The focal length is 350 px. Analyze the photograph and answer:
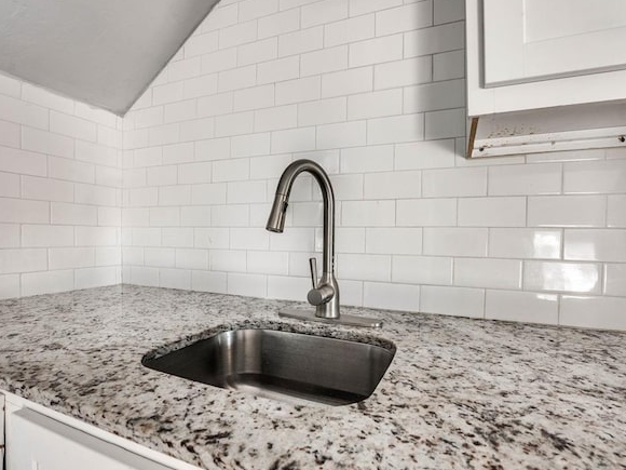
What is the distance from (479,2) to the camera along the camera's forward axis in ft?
2.20

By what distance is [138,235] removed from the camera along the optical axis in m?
1.56

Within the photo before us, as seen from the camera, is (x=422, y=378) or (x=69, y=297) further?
(x=69, y=297)

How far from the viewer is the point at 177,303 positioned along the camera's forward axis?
3.83 ft

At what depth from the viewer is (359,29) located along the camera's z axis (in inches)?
44.2

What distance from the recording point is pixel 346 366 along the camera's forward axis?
870mm

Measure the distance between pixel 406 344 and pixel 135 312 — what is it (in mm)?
754

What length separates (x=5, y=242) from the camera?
1.21m

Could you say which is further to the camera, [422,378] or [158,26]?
[158,26]

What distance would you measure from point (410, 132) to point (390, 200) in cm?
21

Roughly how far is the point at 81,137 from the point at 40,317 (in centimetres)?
81

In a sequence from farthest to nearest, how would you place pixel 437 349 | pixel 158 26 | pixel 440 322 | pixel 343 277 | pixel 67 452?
pixel 158 26, pixel 343 277, pixel 440 322, pixel 437 349, pixel 67 452

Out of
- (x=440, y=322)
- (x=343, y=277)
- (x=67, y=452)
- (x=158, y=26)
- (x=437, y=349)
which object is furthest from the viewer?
(x=158, y=26)

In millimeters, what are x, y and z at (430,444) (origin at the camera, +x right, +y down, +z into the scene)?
(128, 229, 377)

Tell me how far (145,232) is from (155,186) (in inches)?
8.0

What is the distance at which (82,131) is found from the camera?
1.46 meters

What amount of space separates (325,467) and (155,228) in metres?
1.36

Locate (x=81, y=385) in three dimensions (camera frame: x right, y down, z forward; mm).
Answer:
(-349, 227, 539)

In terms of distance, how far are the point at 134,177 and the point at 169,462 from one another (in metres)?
1.39

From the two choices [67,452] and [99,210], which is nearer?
[67,452]

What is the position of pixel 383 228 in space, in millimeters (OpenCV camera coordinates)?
(218, -19, 1079)

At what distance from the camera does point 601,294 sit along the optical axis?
85 cm

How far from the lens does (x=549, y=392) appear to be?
19.8 inches
